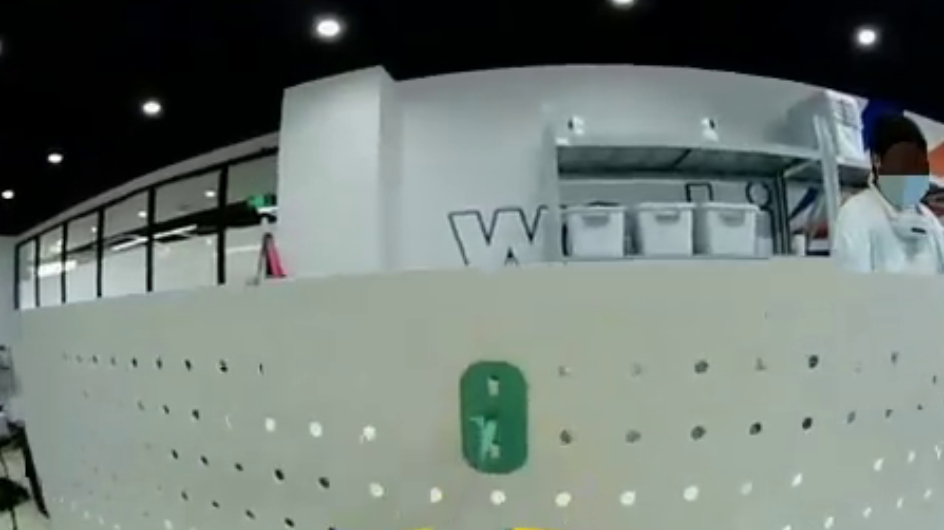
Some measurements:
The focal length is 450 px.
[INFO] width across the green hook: 2.6 cm.
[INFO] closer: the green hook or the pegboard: The green hook.
